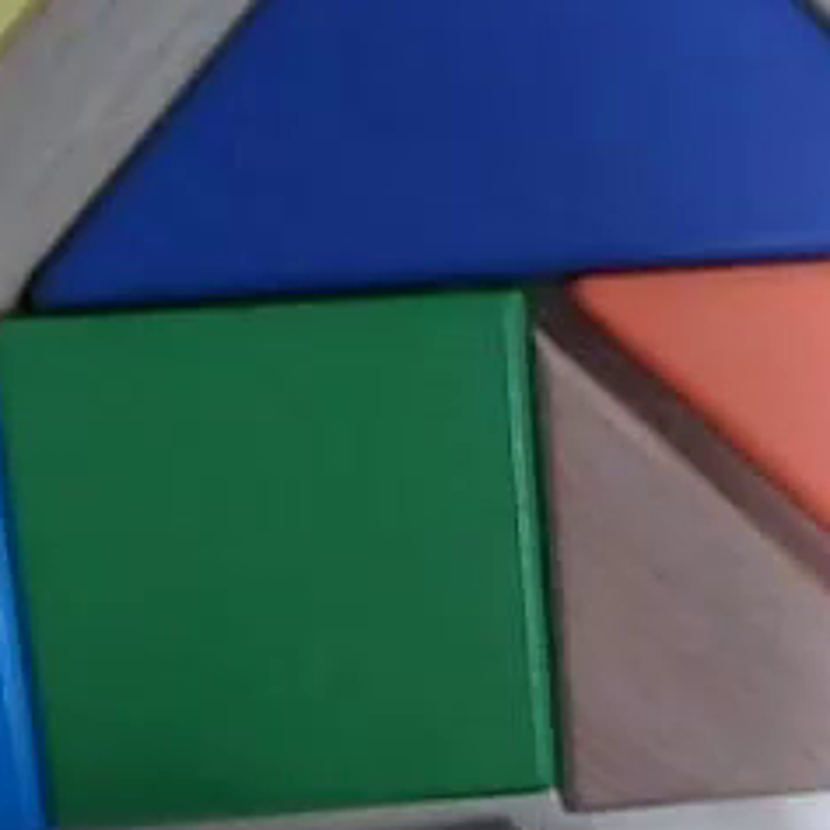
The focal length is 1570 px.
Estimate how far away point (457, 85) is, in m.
0.10
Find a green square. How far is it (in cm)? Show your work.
Position in the image: (267, 502)
Opposite edges: (20, 576), (541, 539)
Size in pixels = sqrt((541 - 20)^2 + (576 - 539)^2) = 522 px
True size ≈ 3.6 cm
Depth = focal length * true size / size in pixels = 1570 * 3.6 / 522 = 10.8 cm
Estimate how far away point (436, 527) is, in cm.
11.0
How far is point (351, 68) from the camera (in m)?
0.10
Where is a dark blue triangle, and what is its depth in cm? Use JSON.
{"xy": [527, 68], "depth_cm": 10.5}
